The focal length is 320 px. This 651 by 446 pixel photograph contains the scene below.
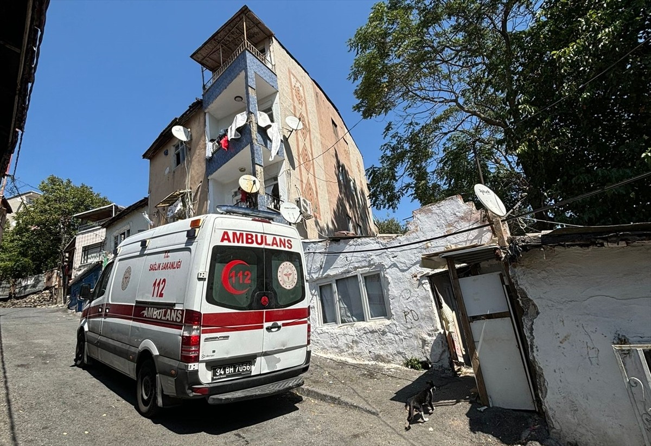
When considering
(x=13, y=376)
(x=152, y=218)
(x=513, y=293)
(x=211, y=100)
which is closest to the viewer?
(x=513, y=293)

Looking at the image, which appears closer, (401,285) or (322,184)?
(401,285)

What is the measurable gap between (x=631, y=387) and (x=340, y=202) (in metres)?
13.9

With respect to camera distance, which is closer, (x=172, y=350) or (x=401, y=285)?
(x=172, y=350)

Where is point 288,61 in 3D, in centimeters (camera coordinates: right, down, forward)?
(-175, -776, 1523)

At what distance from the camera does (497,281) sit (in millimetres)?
4922

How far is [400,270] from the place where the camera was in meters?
7.59

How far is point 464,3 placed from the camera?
34.3ft

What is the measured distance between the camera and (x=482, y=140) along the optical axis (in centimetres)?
1155

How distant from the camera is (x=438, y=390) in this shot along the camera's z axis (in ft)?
19.0

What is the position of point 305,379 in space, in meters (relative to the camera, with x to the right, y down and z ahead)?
(-0.42, 3.30, 6.69)

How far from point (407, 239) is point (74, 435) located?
6705 millimetres

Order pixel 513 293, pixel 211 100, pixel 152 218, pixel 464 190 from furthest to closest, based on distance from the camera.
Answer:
pixel 152 218 > pixel 211 100 > pixel 464 190 > pixel 513 293

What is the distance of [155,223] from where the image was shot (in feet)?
56.4

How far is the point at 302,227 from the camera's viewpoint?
11.5m

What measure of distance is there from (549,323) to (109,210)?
3023cm

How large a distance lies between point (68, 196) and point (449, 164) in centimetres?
3451

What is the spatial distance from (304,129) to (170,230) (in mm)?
10361

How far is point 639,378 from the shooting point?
322 centimetres

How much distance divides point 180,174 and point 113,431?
13.1 meters

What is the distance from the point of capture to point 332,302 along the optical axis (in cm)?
877

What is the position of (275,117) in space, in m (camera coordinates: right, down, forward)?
(-2.06, -4.33, 13.03)
